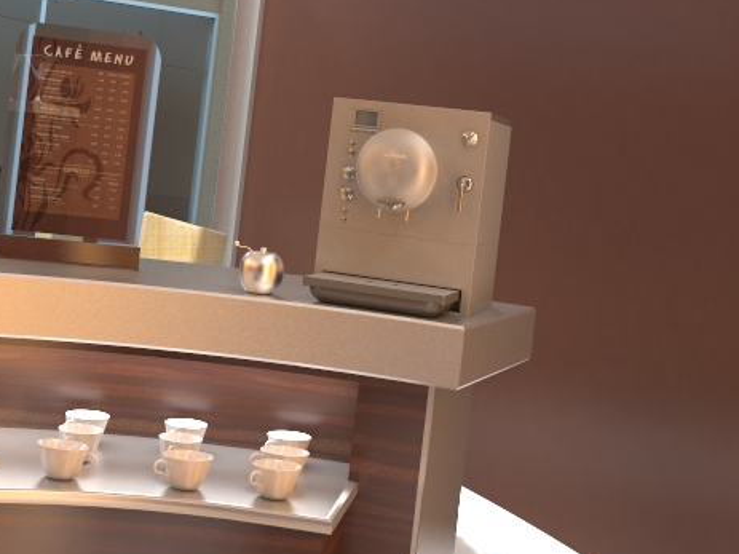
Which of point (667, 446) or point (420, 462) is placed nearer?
point (420, 462)

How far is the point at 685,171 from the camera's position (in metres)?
4.49

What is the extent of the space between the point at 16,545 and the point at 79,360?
1.49 ft

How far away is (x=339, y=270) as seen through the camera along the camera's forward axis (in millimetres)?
2425

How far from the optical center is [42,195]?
8.00 ft

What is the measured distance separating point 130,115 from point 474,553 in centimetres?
309

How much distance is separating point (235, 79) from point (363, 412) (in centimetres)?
559

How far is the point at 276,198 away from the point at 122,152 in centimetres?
493

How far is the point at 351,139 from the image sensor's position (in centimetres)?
241

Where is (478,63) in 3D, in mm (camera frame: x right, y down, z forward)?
(447, -882, 5839)

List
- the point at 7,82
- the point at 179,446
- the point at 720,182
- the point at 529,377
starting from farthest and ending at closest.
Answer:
1. the point at 7,82
2. the point at 529,377
3. the point at 720,182
4. the point at 179,446

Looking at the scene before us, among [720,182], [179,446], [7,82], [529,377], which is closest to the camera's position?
[179,446]

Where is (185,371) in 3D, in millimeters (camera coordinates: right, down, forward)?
(-318, 163, 2456)

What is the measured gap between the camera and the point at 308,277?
2307mm

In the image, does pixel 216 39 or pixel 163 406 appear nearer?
pixel 163 406

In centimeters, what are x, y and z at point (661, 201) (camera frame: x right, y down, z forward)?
(93, -24, 461)

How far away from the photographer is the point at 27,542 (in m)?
2.03

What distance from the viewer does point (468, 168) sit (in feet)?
7.75

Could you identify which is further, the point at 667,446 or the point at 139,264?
the point at 667,446

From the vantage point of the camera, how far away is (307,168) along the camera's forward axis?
714cm

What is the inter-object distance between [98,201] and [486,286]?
0.70 m

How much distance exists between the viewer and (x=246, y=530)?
6.87 ft

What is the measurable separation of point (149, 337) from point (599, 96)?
309 cm
